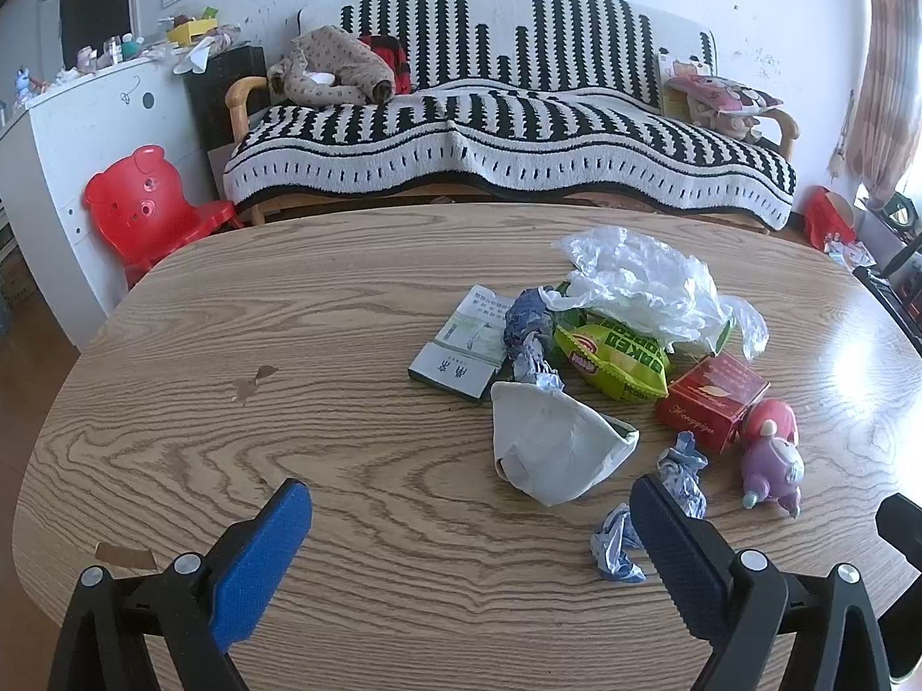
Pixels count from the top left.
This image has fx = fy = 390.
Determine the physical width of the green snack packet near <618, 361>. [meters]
0.042 meters
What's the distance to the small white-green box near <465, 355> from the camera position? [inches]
10.9 inches
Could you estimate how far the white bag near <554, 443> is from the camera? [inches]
7.2 inches
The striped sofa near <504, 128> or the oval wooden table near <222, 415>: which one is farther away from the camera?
the striped sofa
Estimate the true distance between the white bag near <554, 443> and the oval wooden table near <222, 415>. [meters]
0.239 meters
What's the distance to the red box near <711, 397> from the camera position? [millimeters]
225 millimeters
